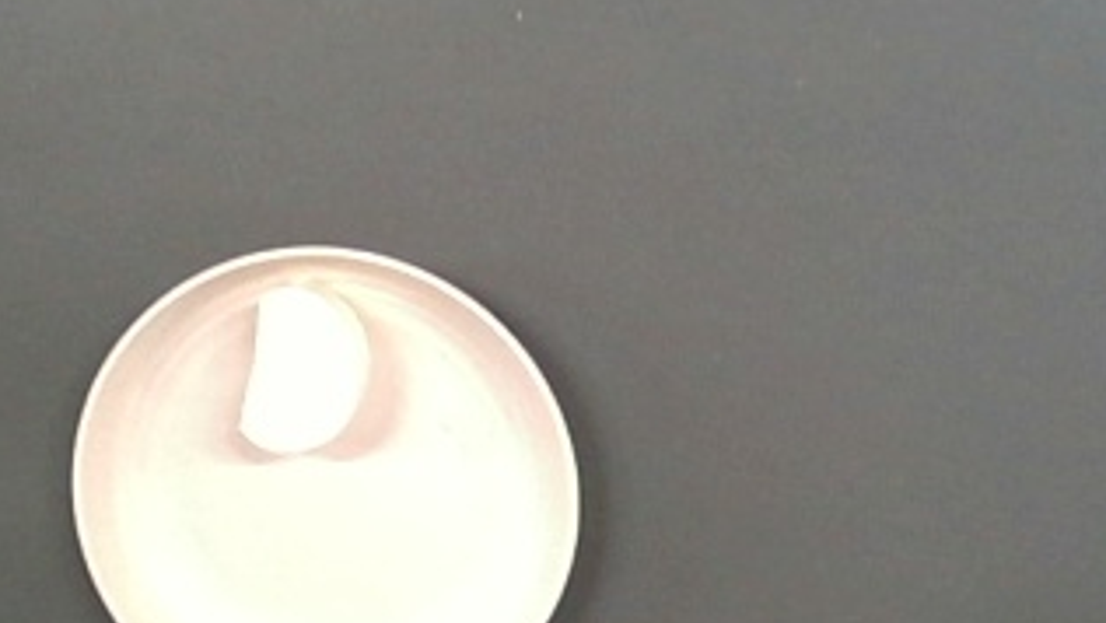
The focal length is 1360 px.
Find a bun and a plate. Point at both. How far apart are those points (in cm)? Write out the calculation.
Bun: at (302, 372), depth ≈ 49.3 cm
Plate: at (390, 596), depth ≈ 55.5 cm
Difference in the image plane ≈ 9.3 cm
Depth difference = 55.5 − 49.3 = 6.2 cm
Distance = √(difference in the image plane² + depth difference²) = √(9.3² + 6.2²) = 11.2 cm
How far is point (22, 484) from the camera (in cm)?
55.3
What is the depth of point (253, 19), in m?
0.510
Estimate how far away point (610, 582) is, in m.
0.555
